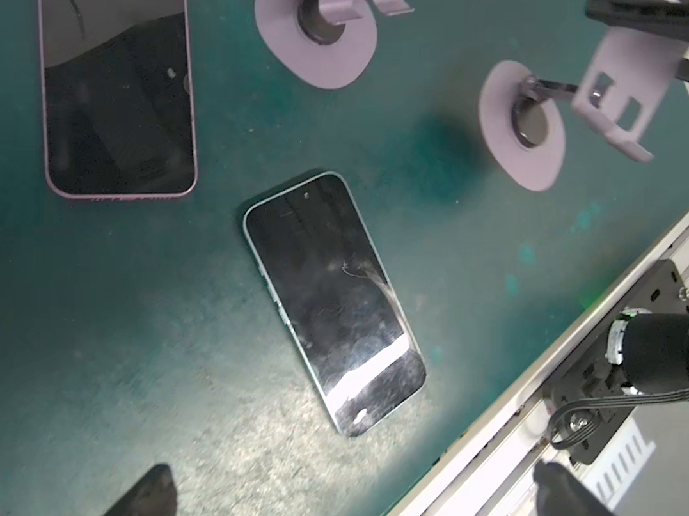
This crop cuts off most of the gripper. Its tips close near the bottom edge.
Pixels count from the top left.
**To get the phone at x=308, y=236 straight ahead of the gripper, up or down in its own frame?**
down

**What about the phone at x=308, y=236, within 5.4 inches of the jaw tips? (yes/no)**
no

